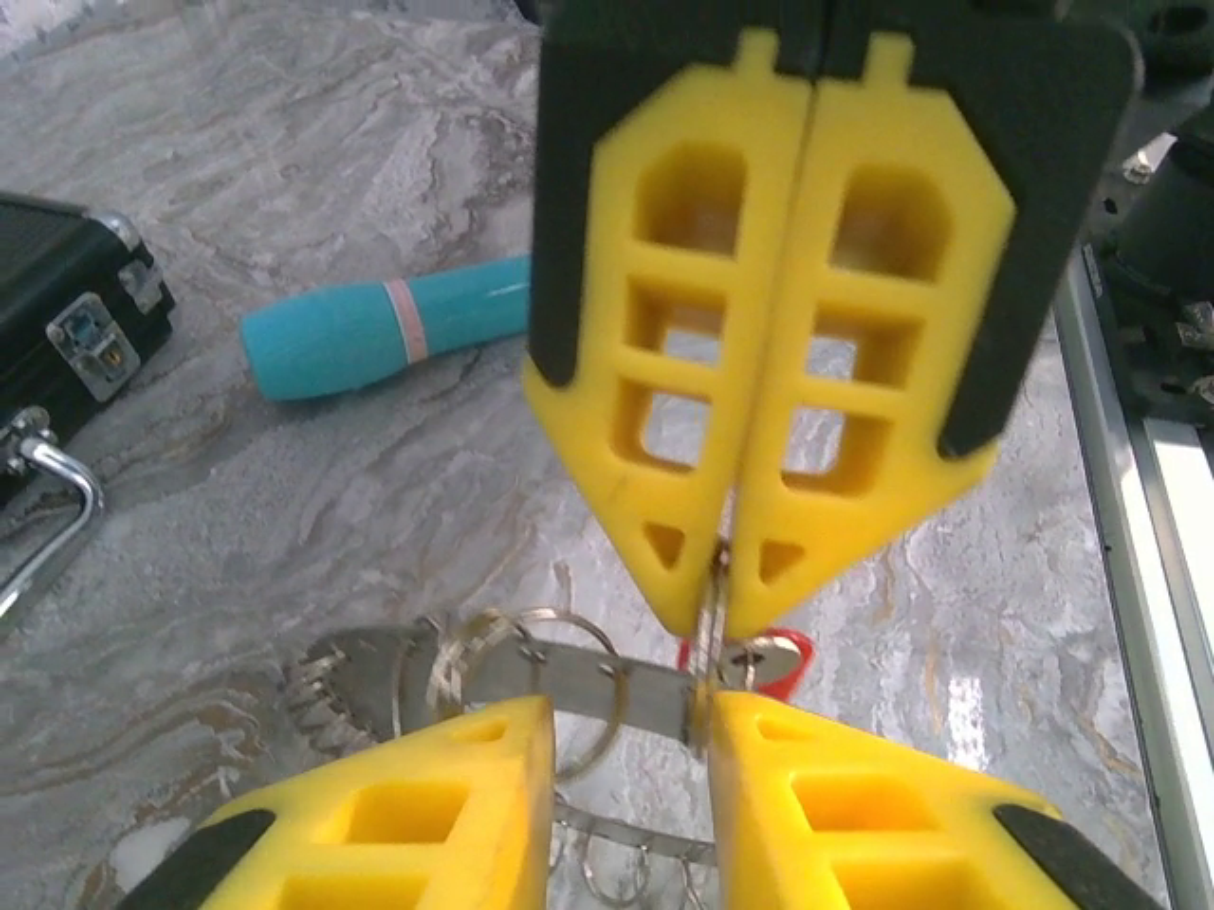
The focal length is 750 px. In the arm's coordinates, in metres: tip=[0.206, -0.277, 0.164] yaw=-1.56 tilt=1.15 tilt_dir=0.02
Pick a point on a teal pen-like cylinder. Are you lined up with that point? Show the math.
Teal pen-like cylinder: pixel (317, 342)
Spot straight below the gripper: below the picture
Gap right in the picture ≈ -0.126 m
Gap up in the picture ≈ 0.196 m
Picture right, in the arm's axes = (cos(yaw), sin(yaw)) = (cos(-1.56), sin(-1.56)) = (0.011, -1.000)
Picture up, in the arm's axes = (-sin(yaw), cos(yaw)) = (1.000, 0.011)
Move = gap right · picture right + gap up · picture up = -0.126 · (0.011, -1.000) + 0.196 · (1.000, 0.011) = (0.195, 0.128) m
New position = tip + move = (0.206, -0.277) + (0.195, 0.128) = (0.401, -0.149) m
Length of the move = √(0.195² + 0.128²) = 0.233 m
Lined up (within 0.02 m)? 0.233 ≥ 0.02, so no
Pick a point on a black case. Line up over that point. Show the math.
Black case: pixel (86, 302)
Spot straight below the gripper: below the picture
Gap right in the picture ≈ -0.218 m
Gap up in the picture ≈ 0.205 m
Picture right, in the arm's axes = (cos(yaw), sin(yaw)) = (cos(-1.56), sin(-1.56)) = (0.011, -1.000)
Picture up, in the arm's axes = (-sin(yaw), cos(yaw)) = (1.000, 0.011)
Move = gap right · picture right + gap up · picture up = -0.218 · (0.011, -1.000) + 0.205 · (1.000, 0.011) = (0.203, 0.220) m
New position = tip + move = (0.206, -0.277) + (0.203, 0.220) = (0.409, -0.057) m
Length of the move = √(0.203² + 0.220²) = 0.299 m
Lined up to begin with (within 0.02 m)? 0.299 ≥ 0.02, so no
